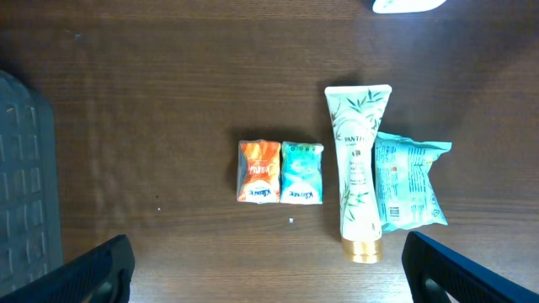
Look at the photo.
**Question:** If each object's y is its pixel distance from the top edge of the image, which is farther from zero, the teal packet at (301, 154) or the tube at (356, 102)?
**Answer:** the teal packet

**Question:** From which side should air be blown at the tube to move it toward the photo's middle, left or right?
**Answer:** right

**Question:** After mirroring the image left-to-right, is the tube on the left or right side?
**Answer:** left

